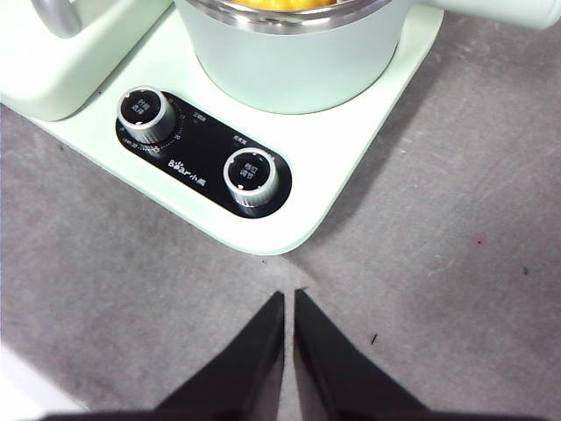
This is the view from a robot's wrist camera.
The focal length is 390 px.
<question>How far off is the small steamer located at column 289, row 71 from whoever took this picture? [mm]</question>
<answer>237 mm.</answer>
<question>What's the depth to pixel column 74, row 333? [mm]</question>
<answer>293 mm.</answer>
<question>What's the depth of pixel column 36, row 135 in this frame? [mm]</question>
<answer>345 mm.</answer>
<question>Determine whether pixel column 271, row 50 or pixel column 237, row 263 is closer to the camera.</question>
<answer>Pixel column 271, row 50.</answer>
